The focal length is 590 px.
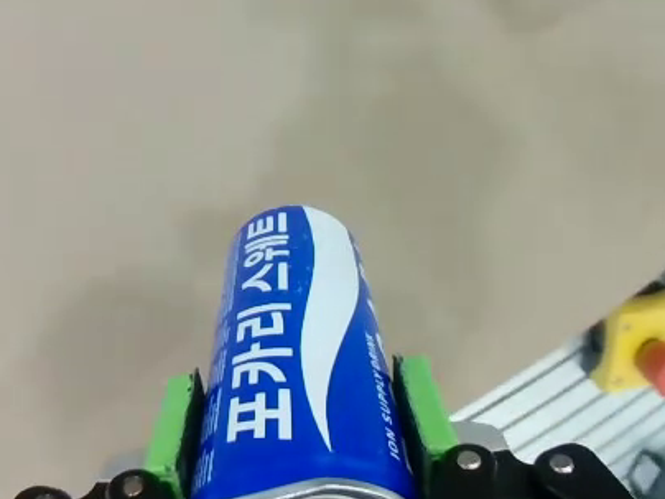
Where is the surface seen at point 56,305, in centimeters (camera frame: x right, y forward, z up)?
(-15.1, 30.1, -3.2)

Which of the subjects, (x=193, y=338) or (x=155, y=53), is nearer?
(x=155, y=53)

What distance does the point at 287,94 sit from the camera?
285 mm

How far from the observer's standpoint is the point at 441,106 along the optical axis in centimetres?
29.4

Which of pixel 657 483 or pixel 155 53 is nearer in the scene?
pixel 155 53

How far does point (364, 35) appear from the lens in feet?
0.921

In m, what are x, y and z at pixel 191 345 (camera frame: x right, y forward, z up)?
(-0.076, 0.315, -0.053)

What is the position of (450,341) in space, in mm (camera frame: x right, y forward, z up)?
(67, 329, -52)

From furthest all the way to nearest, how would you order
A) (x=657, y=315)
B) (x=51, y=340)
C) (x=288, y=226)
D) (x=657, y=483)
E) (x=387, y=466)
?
1. (x=657, y=483)
2. (x=657, y=315)
3. (x=51, y=340)
4. (x=288, y=226)
5. (x=387, y=466)

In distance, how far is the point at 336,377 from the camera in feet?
0.403

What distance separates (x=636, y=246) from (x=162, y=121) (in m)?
0.277

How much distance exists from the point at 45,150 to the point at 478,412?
41.0 cm

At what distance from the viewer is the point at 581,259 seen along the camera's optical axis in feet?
1.063

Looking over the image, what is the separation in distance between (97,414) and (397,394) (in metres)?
0.249

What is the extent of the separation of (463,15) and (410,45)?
0.032 m

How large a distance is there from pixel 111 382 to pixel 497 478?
0.867 ft

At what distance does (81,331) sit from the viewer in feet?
1.007

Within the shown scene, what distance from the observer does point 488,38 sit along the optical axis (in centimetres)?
28.7

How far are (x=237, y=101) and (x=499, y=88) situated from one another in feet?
0.442

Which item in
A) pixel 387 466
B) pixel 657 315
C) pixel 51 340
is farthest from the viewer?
pixel 657 315

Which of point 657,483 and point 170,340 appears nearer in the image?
point 170,340

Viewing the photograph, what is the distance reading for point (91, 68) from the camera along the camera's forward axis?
271 mm

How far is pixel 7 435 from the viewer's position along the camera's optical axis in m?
0.321
